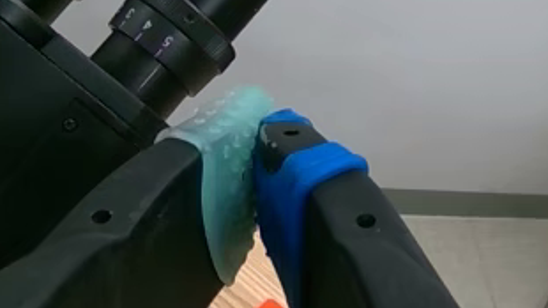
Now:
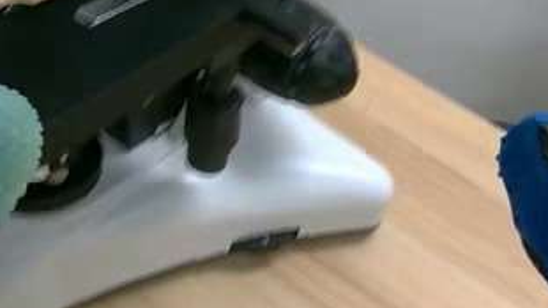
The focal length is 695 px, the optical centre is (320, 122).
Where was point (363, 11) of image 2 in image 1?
[393, 91]
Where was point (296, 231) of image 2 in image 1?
out of view
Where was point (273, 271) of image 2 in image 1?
out of view
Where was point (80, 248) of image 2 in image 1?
out of view
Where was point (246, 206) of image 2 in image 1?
out of view
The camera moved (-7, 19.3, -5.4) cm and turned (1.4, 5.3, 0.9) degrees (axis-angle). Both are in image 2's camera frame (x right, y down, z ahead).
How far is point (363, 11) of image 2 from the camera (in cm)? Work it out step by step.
In image 1: (393, 91)
Lens distortion: small
Without the rotation = (393, 91) rotated by (-1.4, -5.3, -0.9) degrees = (328, 108)
Parallax in y = 108 - 11 = 97 px
Pixels from centre = 108 - 122 = -14 px
Depth = (focal length * move down - pixels from centre * move ahead) / parallax = (695 * 19.3 - (-14) * (-5.4)) / 97 = (13413.5 - 75.6) / 97 = 13337.9 / 97 = 137.5 cm
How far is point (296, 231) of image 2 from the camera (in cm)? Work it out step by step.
In image 1: out of view, so can't triangulate
Depth ≈ 42.0 cm
